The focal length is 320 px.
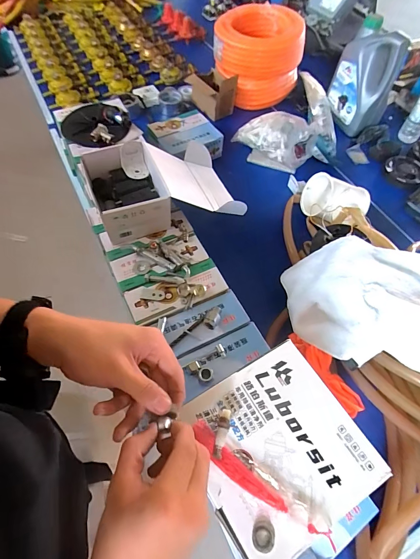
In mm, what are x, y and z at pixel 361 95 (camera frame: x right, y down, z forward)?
(511, -618, 1070)

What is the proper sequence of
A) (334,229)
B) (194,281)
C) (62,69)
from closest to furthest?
(194,281)
(334,229)
(62,69)

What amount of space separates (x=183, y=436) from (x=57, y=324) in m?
0.151

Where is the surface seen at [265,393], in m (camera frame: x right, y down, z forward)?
(0.067, 0.138, 0.383)

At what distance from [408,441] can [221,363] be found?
0.373 meters

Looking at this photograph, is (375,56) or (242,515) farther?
(375,56)

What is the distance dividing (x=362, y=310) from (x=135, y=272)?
16.69 inches

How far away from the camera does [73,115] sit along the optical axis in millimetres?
847

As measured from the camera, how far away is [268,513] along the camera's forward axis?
12.59 inches

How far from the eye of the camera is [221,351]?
526 millimetres

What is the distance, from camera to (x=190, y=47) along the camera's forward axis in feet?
4.977

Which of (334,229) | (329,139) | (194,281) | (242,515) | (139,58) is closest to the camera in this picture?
(242,515)

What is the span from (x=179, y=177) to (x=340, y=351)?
0.484m

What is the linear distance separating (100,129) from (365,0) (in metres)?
1.596

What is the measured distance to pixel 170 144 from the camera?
93.6 centimetres

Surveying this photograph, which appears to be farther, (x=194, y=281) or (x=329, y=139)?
(x=329, y=139)

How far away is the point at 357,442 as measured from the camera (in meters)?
0.359

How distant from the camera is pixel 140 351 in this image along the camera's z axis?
0.306 meters

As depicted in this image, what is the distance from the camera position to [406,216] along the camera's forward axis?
37.73 inches

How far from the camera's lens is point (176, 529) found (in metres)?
0.216

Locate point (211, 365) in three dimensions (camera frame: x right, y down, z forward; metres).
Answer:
(0.002, 0.140, 0.517)

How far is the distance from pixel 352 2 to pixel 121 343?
1999 millimetres

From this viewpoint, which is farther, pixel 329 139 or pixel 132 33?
pixel 132 33
